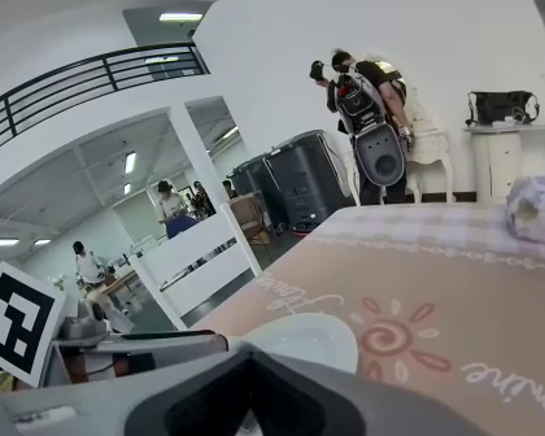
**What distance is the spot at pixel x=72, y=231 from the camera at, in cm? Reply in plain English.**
The depth is 299 centimetres.

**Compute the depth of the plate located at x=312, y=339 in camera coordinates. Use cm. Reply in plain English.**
Maybe 16 centimetres.

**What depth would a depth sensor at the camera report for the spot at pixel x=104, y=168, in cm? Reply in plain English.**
Roughly 295 centimetres from the viewpoint.

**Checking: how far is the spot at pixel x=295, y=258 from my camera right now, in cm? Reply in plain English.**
It's about 35 centimetres away.

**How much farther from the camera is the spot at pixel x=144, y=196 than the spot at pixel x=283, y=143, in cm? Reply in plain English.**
My estimate is 214 centimetres.

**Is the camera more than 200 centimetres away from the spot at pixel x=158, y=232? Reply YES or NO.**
YES

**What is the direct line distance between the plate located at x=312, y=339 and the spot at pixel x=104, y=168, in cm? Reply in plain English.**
Close to 435 centimetres.

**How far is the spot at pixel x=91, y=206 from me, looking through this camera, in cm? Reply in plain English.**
Close to 332 centimetres.

